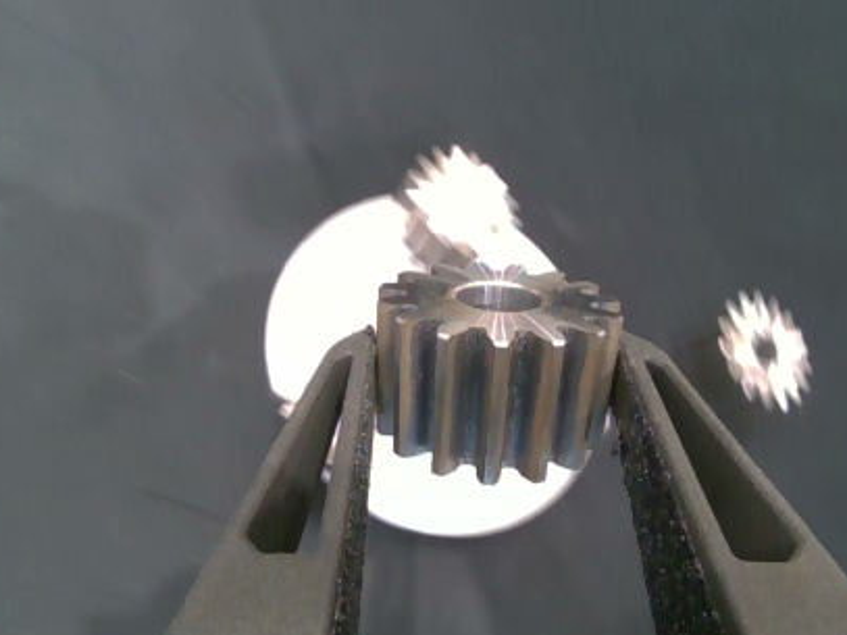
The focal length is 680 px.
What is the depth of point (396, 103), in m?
0.31
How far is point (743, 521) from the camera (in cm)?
8.7
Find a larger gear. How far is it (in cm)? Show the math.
Position in the image: (498, 336)
Endpoints: (377, 362), (609, 385)
Span in the image = √((609 − 377)² + (385 − 362)²) = 233 px
Actual span ≈ 3.9 cm
Depth = focal length × actual span / span in the image = 680 × 3.9 / 233 = 11.4 cm
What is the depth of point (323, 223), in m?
0.28
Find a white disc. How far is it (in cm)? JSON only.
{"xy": [348, 259], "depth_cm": 27.1}
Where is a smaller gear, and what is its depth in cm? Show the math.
Position in the image: (456, 198)
Endpoints: (405, 241), (493, 171)
Span in the image = √((493 − 405)² + (241 − 171)²) = 112 px
Actual span ≈ 4.6 cm
Depth = focal length × actual span / span in the image = 680 × 4.6 / 112 = 27.9 cm
